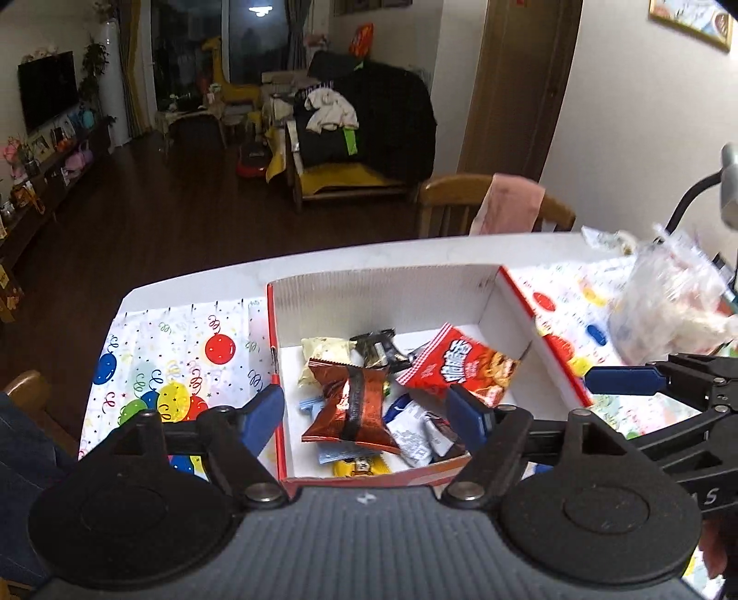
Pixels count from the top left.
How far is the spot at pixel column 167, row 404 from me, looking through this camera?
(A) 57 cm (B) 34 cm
B
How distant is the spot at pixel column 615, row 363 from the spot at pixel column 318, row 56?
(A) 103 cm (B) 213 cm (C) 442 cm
C
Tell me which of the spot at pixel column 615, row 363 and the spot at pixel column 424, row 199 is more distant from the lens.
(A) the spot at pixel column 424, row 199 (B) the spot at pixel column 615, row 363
A
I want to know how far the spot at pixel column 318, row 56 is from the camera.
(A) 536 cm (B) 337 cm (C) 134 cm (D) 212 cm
B
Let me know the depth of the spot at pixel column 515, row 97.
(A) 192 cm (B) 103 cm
A
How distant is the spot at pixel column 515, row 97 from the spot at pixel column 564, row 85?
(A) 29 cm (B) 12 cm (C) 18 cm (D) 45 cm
D
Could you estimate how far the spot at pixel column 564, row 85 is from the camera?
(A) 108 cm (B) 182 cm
B
